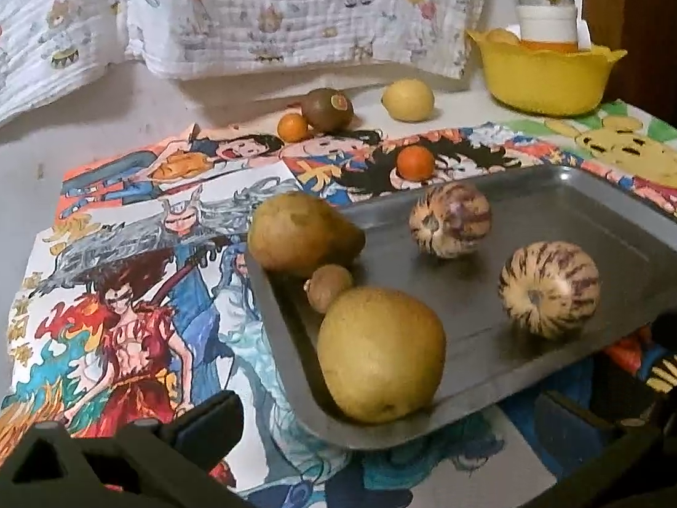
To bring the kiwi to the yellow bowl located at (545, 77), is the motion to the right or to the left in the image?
right

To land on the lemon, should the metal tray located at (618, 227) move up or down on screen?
up

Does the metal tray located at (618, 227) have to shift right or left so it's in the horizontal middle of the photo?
left

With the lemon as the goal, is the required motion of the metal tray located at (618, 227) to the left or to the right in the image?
left

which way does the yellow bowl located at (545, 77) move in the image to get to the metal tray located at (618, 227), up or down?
down

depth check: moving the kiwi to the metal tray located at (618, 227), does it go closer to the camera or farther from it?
closer

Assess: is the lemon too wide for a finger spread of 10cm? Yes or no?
No

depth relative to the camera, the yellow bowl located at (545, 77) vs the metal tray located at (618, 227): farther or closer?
farther

